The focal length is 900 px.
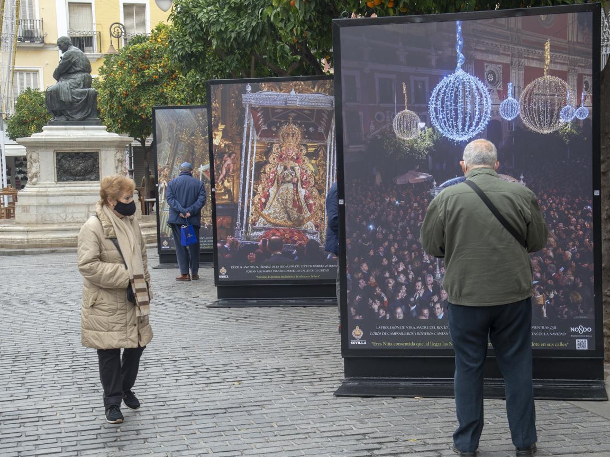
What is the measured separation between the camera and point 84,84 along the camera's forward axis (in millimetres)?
21547

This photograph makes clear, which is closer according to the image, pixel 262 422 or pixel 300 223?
pixel 262 422

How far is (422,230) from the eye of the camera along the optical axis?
5.13m

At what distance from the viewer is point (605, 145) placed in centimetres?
719

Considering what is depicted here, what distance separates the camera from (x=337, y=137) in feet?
21.2

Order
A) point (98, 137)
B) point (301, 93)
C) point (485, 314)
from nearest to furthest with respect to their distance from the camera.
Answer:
point (485, 314), point (301, 93), point (98, 137)

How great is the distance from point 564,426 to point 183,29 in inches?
558

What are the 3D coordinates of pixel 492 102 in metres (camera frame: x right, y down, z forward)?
(1.30, -0.88, 6.20)

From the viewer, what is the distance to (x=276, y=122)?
10.6 metres

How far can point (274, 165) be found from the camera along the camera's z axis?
10751 millimetres

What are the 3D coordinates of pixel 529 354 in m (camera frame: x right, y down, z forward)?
(1.27, 0.71, 5.01)

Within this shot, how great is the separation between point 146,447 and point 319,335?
12.2 feet

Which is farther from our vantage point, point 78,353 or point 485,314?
point 78,353

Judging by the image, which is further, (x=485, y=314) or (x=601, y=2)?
(x=601, y=2)

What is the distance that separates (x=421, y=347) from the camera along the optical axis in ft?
21.1

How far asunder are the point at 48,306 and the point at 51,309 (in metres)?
0.33

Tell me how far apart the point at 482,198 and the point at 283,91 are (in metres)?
5.93

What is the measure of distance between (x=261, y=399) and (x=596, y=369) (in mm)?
2392

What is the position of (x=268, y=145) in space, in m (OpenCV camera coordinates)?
(-0.44, -0.99, 10.70)

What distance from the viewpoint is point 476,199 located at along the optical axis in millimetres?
4879

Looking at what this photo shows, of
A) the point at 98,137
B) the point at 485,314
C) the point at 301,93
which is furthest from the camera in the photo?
the point at 98,137

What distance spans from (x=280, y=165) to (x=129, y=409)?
15.9 feet

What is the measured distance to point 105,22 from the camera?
169 ft
